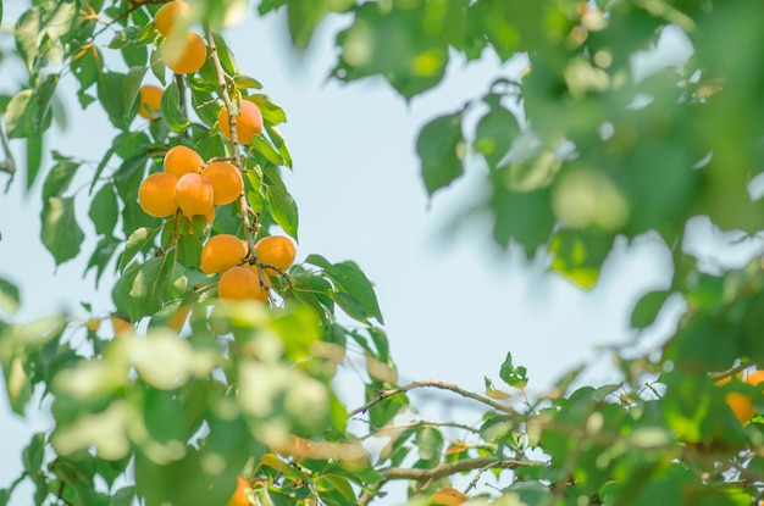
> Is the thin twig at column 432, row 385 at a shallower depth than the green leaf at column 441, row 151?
no
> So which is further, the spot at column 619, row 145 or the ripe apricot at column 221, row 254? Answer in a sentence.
In terms of distance to the camera, between the spot at column 619, row 145 and the ripe apricot at column 221, row 254 the larger belongs to the ripe apricot at column 221, row 254.
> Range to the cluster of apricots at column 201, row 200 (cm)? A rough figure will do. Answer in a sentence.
The cluster of apricots at column 201, row 200 has a depth from the camera of 171 cm.
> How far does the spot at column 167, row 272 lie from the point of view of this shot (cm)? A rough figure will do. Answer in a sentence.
Along the camera's viewing axis, the spot at column 167, row 272 is 176 cm out.
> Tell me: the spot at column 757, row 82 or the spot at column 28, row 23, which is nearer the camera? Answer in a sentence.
Comparing how far the spot at column 757, row 82 and the spot at column 28, row 23 are from the camera, the nearer is the spot at column 757, row 82.
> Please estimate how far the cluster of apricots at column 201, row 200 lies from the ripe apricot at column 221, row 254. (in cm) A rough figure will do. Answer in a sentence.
The cluster of apricots at column 201, row 200 and the ripe apricot at column 221, row 254 are 7 cm apart.
